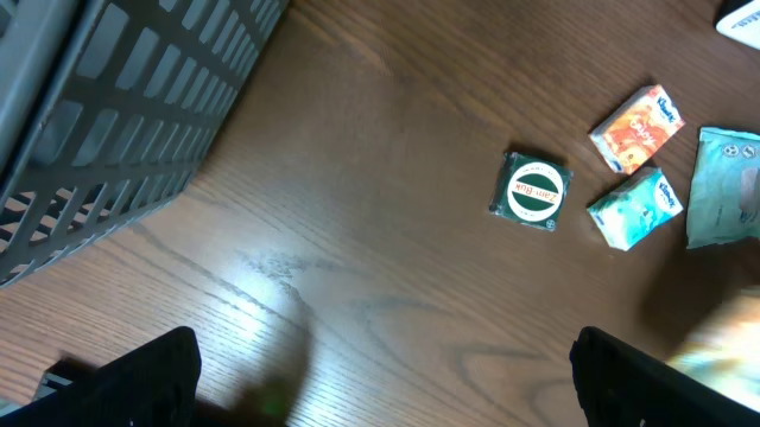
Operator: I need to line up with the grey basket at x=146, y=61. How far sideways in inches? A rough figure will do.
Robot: left 4
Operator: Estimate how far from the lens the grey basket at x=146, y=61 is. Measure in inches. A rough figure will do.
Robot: 6
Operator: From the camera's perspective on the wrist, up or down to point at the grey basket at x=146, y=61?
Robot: up
